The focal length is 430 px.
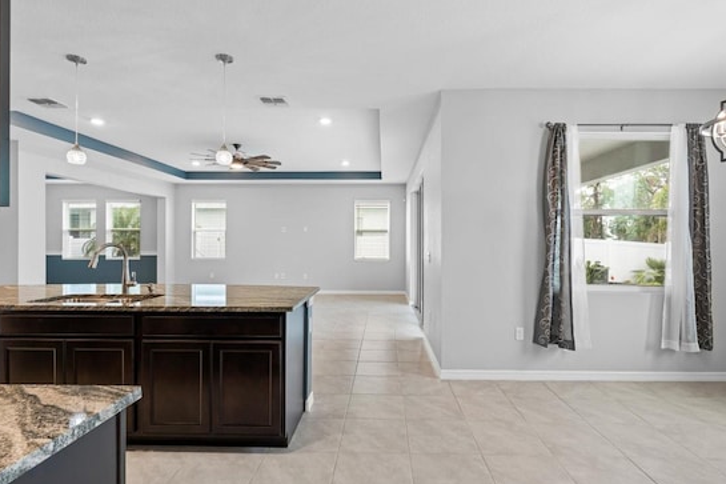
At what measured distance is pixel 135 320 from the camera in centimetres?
261

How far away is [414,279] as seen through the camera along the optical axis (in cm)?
797

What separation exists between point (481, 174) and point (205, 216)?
7.91m

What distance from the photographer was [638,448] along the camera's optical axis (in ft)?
8.65

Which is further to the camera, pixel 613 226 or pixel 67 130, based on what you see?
pixel 67 130

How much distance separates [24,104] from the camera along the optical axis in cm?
476

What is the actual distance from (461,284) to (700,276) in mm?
2144

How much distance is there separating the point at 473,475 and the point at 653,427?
5.07 ft

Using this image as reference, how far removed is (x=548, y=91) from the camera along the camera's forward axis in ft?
12.9

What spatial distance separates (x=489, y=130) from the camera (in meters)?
3.97

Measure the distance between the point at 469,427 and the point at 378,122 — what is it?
3770 millimetres

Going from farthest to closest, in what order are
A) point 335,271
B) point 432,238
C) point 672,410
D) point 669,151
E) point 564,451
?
point 335,271
point 432,238
point 669,151
point 672,410
point 564,451

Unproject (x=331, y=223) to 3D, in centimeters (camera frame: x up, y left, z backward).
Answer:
(43, 73, -996)

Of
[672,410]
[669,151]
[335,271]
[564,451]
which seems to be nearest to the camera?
[564,451]

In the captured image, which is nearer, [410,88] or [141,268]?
[410,88]

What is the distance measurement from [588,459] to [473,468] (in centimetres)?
72

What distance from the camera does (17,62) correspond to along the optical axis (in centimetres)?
361

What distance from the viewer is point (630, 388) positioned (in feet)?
12.2

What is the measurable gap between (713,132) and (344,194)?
779cm

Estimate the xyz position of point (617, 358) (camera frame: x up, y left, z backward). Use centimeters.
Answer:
(-109, -239, -393)

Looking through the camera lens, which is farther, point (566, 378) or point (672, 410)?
point (566, 378)

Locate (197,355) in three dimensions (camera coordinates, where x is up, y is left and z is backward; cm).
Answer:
(-68, 99, -260)

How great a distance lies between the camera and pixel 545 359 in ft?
12.9
